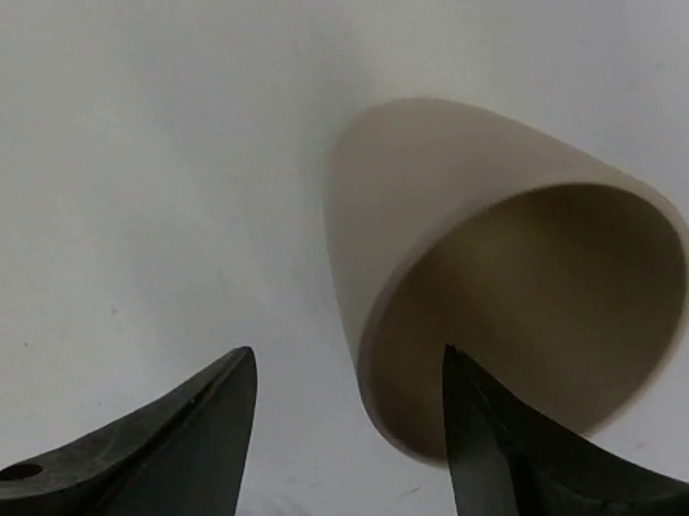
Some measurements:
Operator: Tell me: pixel 544,127 or pixel 463,404, which is nearer the camera?
Robot: pixel 463,404
Operator: Looking at this photo, would you say pixel 213,421 is nearer to the camera than pixel 481,57? Yes or no?
Robot: Yes.
Operator: Give me the depth of pixel 48,402. Use millimeters.
Robot: 239
Operator: What's the camera's distance to pixel 410,40 in millimeters?
Robot: 200
Operator: distance camera pixel 91,418
Use millimeters.
Robot: 246
Operator: Between pixel 481,57 and pixel 544,127, how far is it in millimeters?
Robot: 38
Operator: Calculate the distance from pixel 48,402 to pixel 91,418. Use millimeters.
Robot: 18
